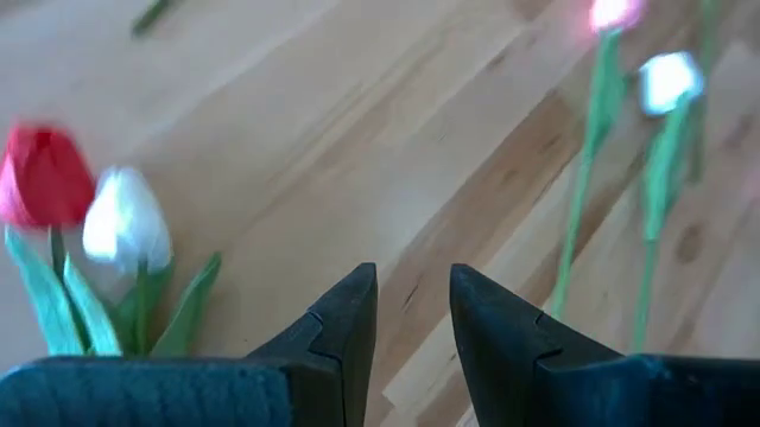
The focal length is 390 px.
If this photo were mirrored horizontally, which would appear on the right, the red tulip at (45,177) or the leaf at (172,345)?
=> The red tulip
If the leaf and the red tulip at (45,177) are sorted by x with reverse=True, which ends up last, the red tulip at (45,177) or the leaf?
=> The red tulip
